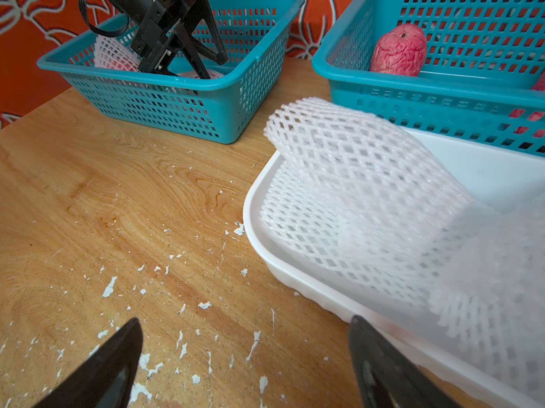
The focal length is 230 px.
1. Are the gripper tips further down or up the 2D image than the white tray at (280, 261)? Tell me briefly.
In the 2D image, the gripper tips appear further down.
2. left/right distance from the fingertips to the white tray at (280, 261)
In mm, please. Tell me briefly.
It's 21 mm to the right.
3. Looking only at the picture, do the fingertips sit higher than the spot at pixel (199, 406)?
Yes.
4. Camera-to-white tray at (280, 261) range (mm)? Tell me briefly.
That's 150 mm.
